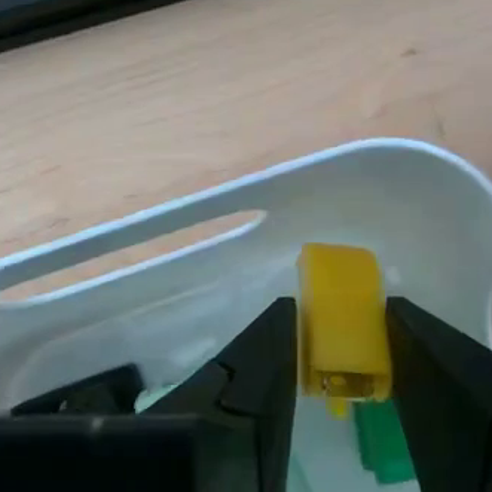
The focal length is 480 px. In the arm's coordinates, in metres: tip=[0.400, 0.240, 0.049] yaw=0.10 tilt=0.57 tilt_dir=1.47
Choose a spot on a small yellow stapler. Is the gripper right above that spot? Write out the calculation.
Small yellow stapler: at (342, 321)
Going straight down, the gripper lands at: (338, 313)
Error right in the picture ≈ -0.002 m
Error up in the picture ≈ -0.002 m
Picture right, in the arm's axes = (cos(yaw), sin(yaw)) = (cos(0.10), sin(0.10)) = (0.995, 0.100)
Picture up, in the arm's axes = (-sin(yaw), cos(yaw)) = (-0.100, 0.995)
Move = error right · picture right + error up · picture up = -0.002 · (0.995, 0.100) + (-0.002) · (-0.100, 0.995) = (-0.002, -0.002) m
Goal = tip + move = (0.400, 0.240) + (-0.002, -0.002) = (0.398, 0.238) m
Length of the move = √((-0.002)² + (-0.002)²) = 0.003 m
Lined up (within 0.02 m)? 0.003 < 0.02, so yes
